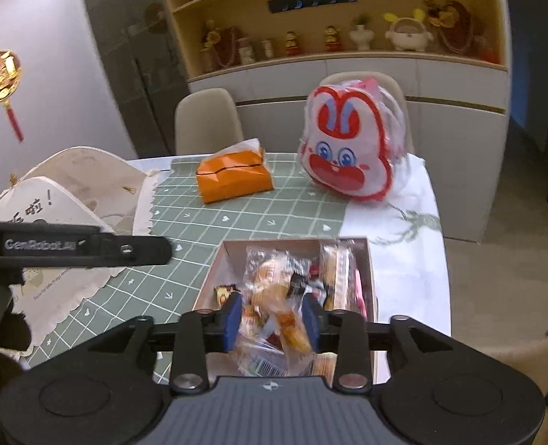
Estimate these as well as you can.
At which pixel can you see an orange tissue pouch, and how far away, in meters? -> (233, 177), 0.57 m
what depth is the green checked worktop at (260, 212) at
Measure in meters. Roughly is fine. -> 0.53
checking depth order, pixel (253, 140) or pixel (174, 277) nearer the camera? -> pixel (174, 277)
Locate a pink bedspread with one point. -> Not visible
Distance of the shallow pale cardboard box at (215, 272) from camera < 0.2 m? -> No
